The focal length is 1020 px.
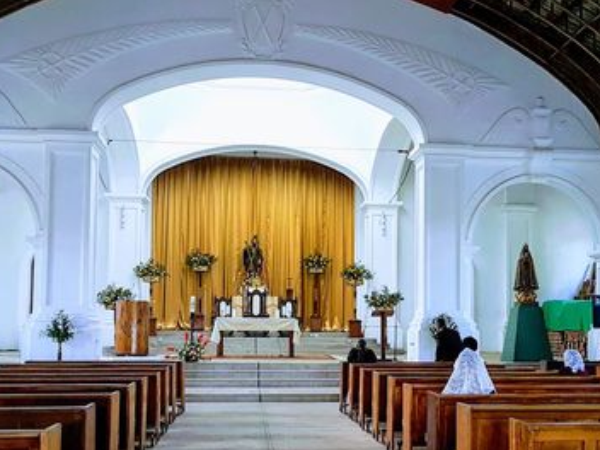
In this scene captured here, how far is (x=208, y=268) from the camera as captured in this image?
24.9 m

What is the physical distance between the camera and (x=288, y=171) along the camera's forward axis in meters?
25.8

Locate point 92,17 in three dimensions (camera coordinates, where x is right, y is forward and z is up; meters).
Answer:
(-3.23, 16.11, 3.23)

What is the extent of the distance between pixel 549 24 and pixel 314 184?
11186 millimetres

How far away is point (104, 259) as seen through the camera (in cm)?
2065

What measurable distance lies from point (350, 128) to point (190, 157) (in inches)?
143

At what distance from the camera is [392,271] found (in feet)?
75.4

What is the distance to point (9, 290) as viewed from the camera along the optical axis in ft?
70.6

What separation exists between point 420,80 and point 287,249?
971 centimetres

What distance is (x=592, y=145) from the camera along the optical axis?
17039 millimetres

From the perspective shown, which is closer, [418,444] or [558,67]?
[418,444]

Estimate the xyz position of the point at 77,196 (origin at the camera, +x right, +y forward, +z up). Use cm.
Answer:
(-348, 1618, 44)

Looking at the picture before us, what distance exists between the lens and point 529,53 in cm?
1665

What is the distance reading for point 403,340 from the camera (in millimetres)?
23238

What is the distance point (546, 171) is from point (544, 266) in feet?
18.8

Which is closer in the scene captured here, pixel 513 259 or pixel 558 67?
pixel 558 67

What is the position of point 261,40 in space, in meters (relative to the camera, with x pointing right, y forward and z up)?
(-0.61, 16.38, 2.96)

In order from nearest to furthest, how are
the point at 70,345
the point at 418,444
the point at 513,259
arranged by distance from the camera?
the point at 418,444 → the point at 70,345 → the point at 513,259

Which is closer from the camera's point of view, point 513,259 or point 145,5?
point 145,5

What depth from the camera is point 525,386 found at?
8.80 m

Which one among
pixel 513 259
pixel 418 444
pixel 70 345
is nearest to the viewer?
pixel 418 444

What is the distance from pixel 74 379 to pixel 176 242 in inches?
626

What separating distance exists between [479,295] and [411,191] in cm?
320
